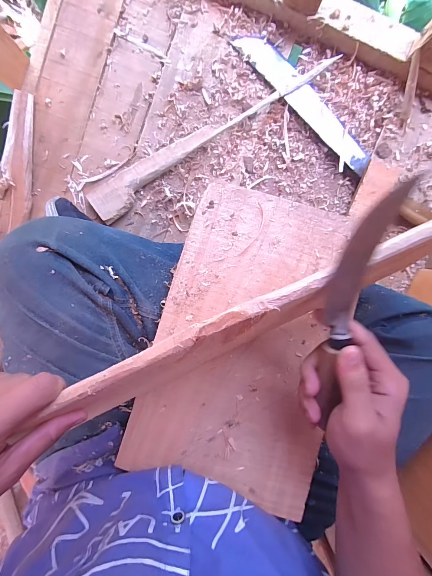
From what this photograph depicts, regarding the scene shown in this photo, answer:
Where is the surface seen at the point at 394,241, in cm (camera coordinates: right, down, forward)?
(12.2, -3.2, 20.3)

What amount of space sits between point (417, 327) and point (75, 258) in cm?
35.7

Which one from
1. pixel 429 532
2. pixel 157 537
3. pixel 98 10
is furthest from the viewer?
pixel 98 10

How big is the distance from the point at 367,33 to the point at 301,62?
96 millimetres

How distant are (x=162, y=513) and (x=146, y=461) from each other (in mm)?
65

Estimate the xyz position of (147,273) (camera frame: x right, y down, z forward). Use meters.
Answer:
(-0.076, -0.016, 0.330)

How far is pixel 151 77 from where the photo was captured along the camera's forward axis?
0.467 meters

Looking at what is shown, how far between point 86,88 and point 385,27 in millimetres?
457

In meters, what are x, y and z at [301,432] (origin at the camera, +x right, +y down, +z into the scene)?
(0.091, 0.154, 0.316)

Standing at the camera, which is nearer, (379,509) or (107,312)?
(379,509)

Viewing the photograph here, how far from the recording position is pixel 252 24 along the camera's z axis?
1.497ft

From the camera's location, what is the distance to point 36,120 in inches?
18.21

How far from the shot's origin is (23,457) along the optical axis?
0.633ft

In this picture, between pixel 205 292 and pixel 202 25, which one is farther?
pixel 202 25

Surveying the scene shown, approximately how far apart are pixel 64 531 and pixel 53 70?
0.596 metres

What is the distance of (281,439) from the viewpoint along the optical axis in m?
0.317

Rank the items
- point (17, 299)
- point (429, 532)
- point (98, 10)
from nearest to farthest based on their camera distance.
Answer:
point (17, 299) → point (429, 532) → point (98, 10)

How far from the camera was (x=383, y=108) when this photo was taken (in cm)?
48.1

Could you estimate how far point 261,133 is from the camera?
18.82 inches

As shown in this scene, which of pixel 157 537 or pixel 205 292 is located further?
pixel 205 292

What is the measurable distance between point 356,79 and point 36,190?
1.776 ft

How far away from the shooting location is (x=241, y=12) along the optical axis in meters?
0.453

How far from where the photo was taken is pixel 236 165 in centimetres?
48.6
